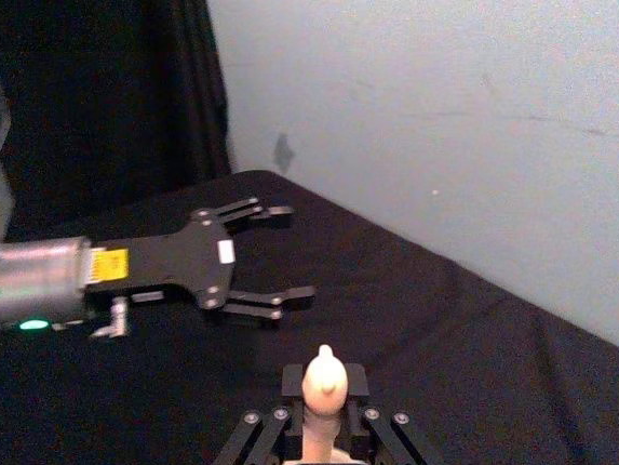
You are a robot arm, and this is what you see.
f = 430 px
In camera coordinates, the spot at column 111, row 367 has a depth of 384 millimeters.
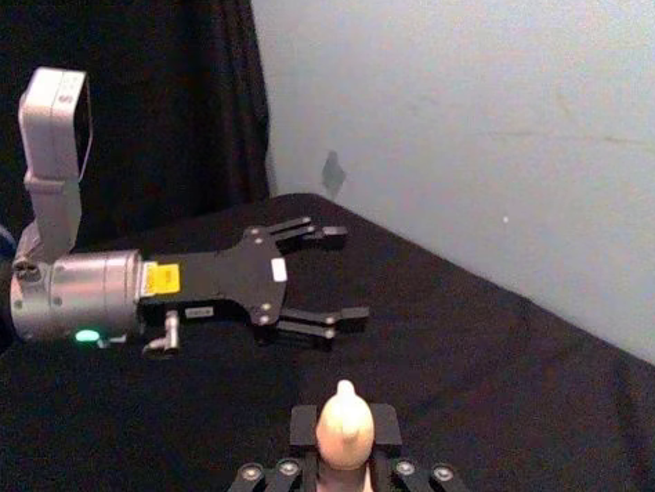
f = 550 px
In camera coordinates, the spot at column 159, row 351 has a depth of 338 millimeters.
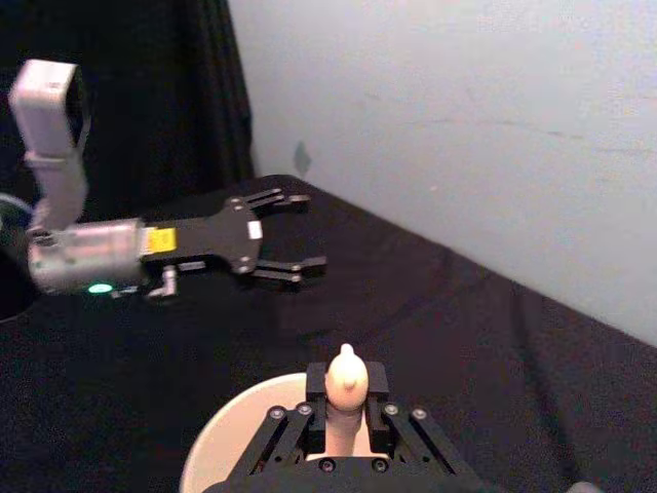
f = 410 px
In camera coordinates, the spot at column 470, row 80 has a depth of 441 millimeters.
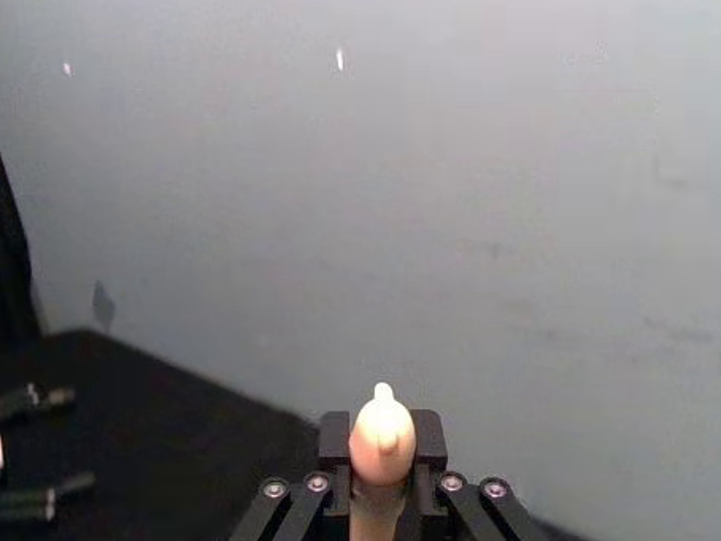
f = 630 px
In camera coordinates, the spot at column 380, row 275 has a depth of 529 millimeters.
